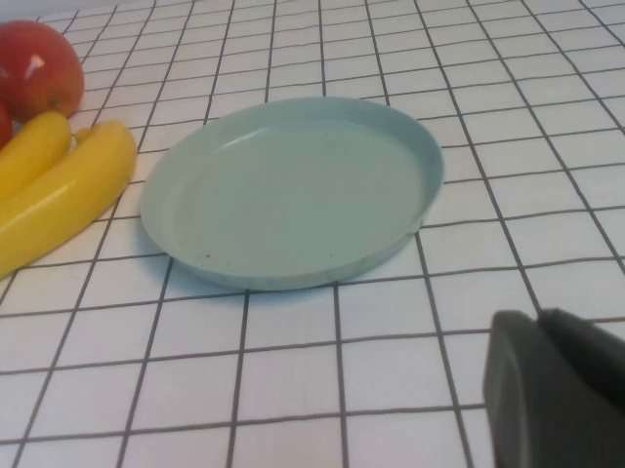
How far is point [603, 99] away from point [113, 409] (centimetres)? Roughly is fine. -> 39 centimetres
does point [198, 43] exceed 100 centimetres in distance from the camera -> no
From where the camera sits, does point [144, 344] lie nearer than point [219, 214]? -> yes
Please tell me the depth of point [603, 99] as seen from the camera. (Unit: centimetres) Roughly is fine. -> 44 centimetres
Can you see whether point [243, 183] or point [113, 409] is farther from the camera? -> point [243, 183]
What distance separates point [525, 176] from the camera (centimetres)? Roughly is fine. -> 39 centimetres
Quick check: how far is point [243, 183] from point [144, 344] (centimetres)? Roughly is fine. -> 14 centimetres
